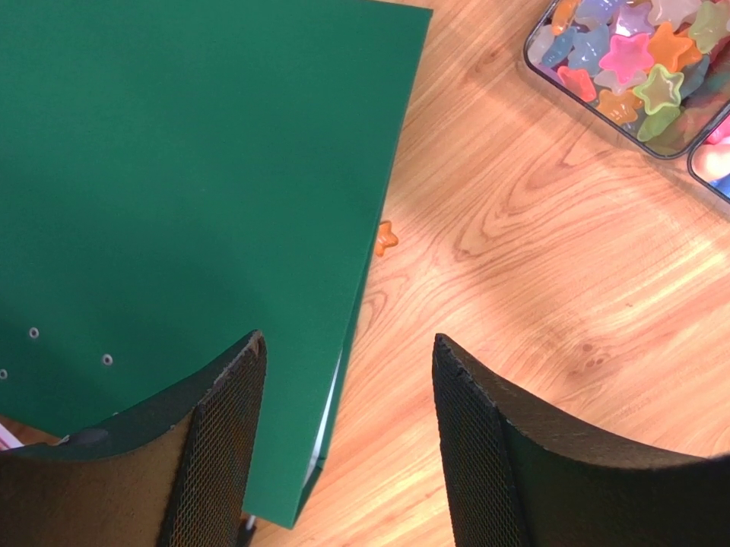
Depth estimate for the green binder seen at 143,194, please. approx. 276mm
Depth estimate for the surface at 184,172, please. approx. 271mm
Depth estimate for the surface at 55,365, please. approx. 291mm
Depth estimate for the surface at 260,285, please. approx. 267mm
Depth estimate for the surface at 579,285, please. approx. 285mm
